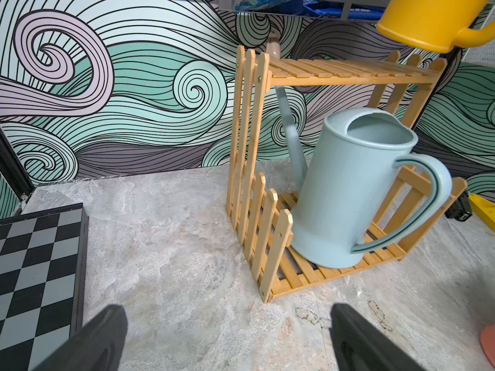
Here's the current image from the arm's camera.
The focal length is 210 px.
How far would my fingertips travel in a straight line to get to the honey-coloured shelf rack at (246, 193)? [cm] 25.5
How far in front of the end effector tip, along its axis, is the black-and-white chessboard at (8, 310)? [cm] 11.3
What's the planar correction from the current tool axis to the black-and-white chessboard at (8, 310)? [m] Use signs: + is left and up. [0.273, -0.154]
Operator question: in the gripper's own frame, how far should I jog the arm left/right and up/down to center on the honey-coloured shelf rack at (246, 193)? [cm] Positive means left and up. [-3.1, -6.7]
